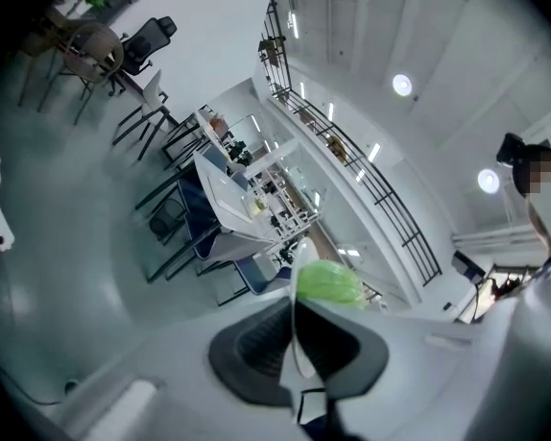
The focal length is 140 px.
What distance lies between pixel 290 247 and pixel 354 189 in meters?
2.849

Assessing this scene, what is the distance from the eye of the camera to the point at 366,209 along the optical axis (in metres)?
3.057

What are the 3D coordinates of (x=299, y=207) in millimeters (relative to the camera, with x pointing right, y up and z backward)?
(661, 369, -3871)

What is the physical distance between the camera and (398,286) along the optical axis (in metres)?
2.745

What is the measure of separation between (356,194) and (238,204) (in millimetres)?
3059

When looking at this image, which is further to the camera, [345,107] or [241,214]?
[345,107]

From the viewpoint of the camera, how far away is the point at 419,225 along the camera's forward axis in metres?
2.835

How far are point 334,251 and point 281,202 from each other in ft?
11.238

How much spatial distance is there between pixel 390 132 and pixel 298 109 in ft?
10.505

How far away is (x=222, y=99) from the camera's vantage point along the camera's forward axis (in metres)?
4.463

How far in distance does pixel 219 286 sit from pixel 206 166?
118.8cm

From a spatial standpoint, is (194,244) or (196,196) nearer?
(194,244)

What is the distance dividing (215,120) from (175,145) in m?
1.204

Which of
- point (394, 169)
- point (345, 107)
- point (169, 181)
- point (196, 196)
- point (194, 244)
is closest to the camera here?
point (194, 244)

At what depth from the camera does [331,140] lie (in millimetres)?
3942

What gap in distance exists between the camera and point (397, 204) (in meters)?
3.059

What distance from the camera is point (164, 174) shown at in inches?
63.98

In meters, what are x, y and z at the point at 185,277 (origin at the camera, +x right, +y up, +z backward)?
(-0.795, -0.486, -1.123)

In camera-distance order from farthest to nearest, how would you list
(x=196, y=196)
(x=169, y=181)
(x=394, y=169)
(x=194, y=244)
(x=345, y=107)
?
(x=345, y=107) → (x=394, y=169) → (x=196, y=196) → (x=169, y=181) → (x=194, y=244)

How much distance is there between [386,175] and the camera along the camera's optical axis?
3357 mm

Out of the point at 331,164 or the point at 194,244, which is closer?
the point at 194,244

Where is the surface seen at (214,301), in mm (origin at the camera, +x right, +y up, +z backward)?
(-600, -769, -1238)

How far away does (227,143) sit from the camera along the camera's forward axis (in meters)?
6.379
